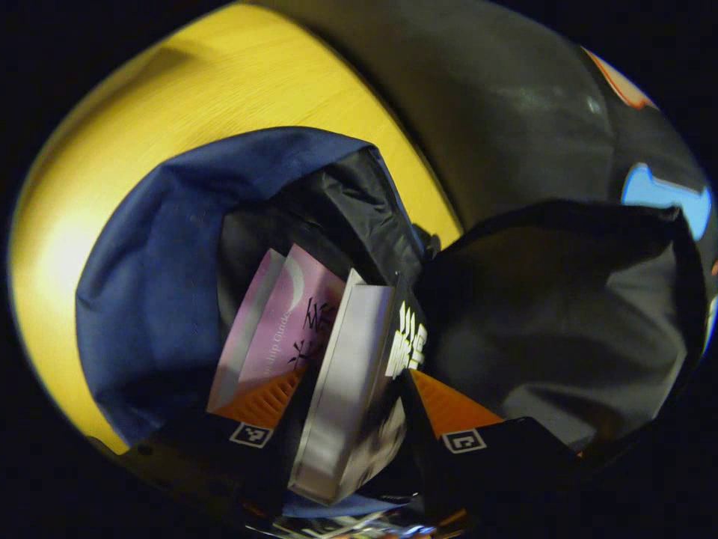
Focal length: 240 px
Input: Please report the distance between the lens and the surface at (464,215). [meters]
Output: 0.397 meters.
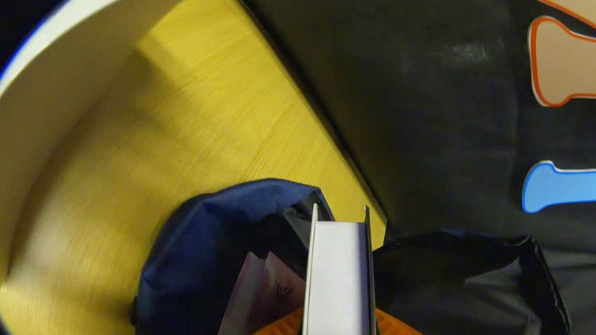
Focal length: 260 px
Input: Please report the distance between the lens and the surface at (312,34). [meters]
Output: 0.266 meters.
